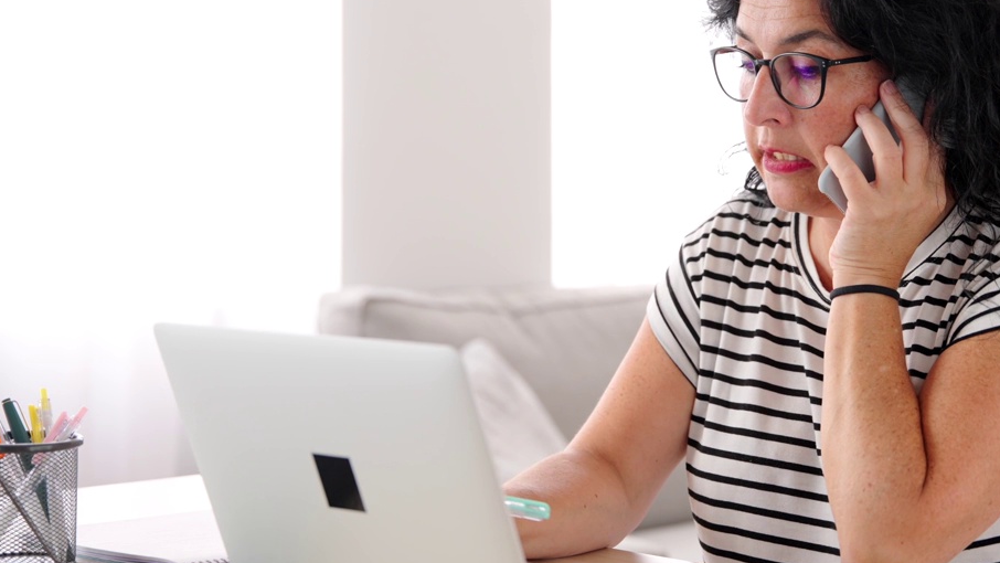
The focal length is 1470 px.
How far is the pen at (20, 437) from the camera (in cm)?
117.6
